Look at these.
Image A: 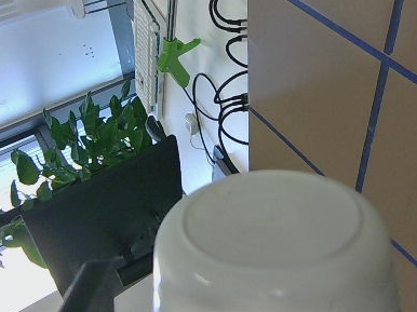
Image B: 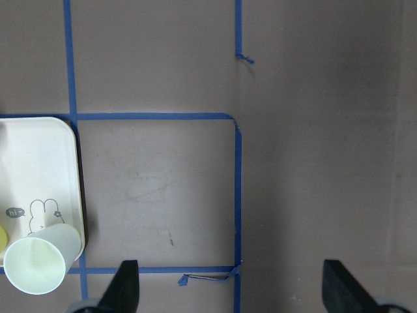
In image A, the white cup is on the right.
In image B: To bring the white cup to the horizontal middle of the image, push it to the right.
